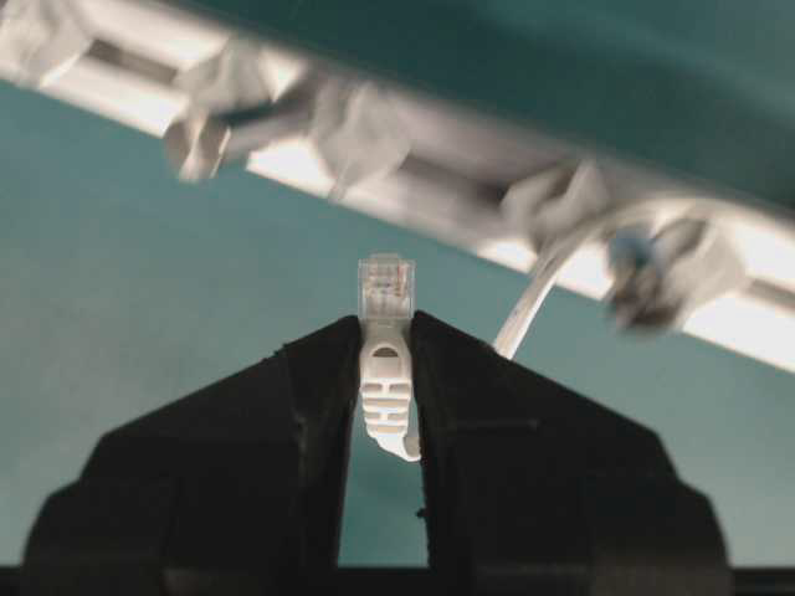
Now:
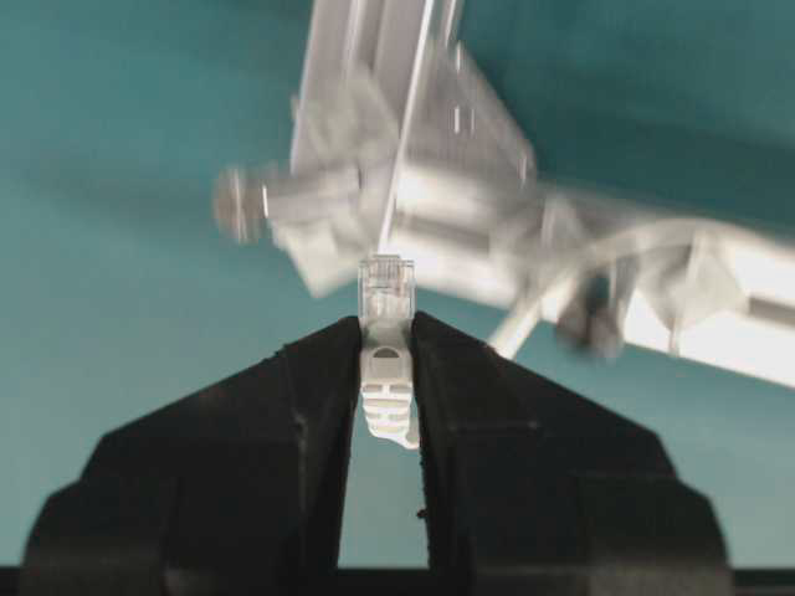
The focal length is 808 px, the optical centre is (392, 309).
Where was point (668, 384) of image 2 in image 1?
[101, 142]
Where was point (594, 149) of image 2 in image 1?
out of view
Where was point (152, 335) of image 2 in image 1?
out of view
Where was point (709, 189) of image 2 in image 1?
out of view
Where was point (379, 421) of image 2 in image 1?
moved
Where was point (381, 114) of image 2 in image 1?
out of view
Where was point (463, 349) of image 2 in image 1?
on the gripper
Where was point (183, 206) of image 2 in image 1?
out of view
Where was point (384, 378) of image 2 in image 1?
moved
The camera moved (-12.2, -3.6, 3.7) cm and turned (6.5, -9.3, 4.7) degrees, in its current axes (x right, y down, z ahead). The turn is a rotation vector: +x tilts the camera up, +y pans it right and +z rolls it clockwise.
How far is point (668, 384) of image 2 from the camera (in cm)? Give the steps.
Same point in image 1: (101, 142)
Lens distortion: small
Without the rotation = (101, 142) rotated by (-6.5, 9.3, -4.7) degrees = (237, 259)
Parallax in x = 237 - 668 = -431 px
Pixels from centre = 237 - 392 = -155 px
Depth = (focal length * move right - pixels from centre * move ahead) / parallax = (808 * (-12.2) - (-155) * 3.7) / (-431) = (-9857.6 - (-573.5)) / (-431) = -9284.1 / (-431) = 21.5 cm
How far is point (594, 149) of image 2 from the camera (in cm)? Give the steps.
Same point in image 1: out of view, so can't triangulate
Depth by eye: about 20.9 cm
